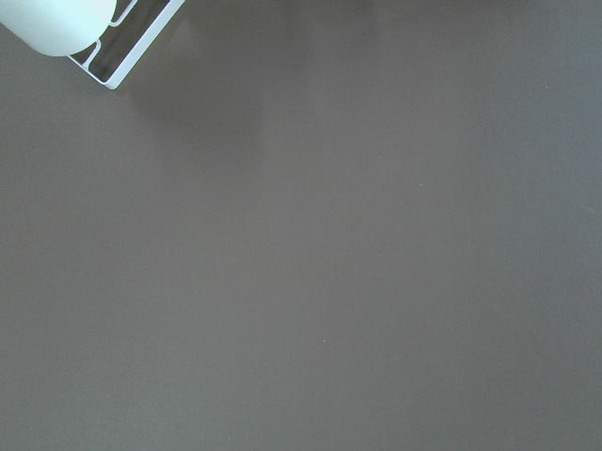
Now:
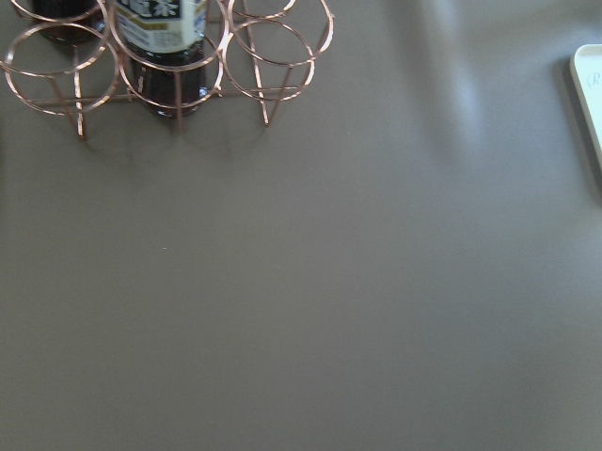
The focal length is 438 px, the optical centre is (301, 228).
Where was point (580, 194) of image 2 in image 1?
out of view
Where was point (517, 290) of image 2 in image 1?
out of view
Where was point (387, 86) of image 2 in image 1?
out of view
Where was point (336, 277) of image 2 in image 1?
out of view
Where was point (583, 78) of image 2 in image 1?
out of view
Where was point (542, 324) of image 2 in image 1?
out of view
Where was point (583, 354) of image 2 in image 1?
out of view
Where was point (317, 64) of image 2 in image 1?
out of view
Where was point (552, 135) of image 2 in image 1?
out of view
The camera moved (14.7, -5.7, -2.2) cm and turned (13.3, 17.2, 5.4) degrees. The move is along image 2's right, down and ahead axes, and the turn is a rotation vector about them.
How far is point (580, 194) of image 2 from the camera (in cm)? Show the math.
Match in image 1: out of view, so can't triangulate
Estimated depth ≈ 52.6 cm
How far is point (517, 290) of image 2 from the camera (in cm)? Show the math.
Match in image 1: out of view, so can't triangulate
Estimated depth ≈ 47.7 cm
